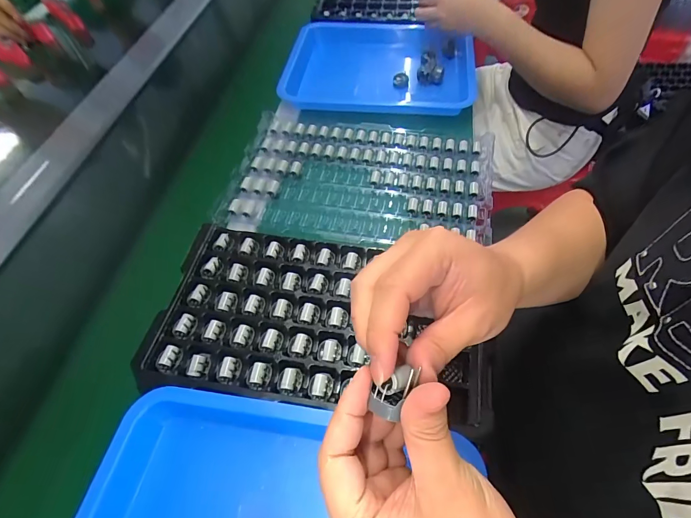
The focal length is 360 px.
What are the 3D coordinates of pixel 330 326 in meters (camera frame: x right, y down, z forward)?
(-0.015, 0.074, 0.390)

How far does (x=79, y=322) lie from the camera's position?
1635mm

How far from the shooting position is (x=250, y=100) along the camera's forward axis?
135.8 centimetres

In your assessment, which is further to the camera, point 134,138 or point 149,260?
point 149,260

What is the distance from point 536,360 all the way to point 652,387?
0.317 feet

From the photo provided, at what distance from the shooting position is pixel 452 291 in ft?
0.678

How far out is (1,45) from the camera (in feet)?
2.832

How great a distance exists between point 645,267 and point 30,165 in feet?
6.790

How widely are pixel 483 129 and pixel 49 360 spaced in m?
1.845

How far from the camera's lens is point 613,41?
1.772ft

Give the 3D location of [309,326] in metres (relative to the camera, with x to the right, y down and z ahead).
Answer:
(-0.037, 0.074, 0.386)

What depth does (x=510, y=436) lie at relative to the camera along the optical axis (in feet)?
0.960

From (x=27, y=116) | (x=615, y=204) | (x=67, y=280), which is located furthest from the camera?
(x=67, y=280)

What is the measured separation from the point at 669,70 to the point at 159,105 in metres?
1.750

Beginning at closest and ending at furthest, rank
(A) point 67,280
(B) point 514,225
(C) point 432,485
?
1. (C) point 432,485
2. (B) point 514,225
3. (A) point 67,280

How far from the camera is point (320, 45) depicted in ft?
2.406

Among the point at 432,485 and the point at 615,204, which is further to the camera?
the point at 615,204

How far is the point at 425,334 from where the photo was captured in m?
0.200

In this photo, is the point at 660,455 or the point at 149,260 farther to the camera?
the point at 149,260

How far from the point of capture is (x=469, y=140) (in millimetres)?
547

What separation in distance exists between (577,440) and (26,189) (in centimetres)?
202.2

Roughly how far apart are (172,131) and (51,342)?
3.284 feet

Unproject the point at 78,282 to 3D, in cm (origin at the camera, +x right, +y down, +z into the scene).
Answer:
(-113.2, 10.7, 164.6)
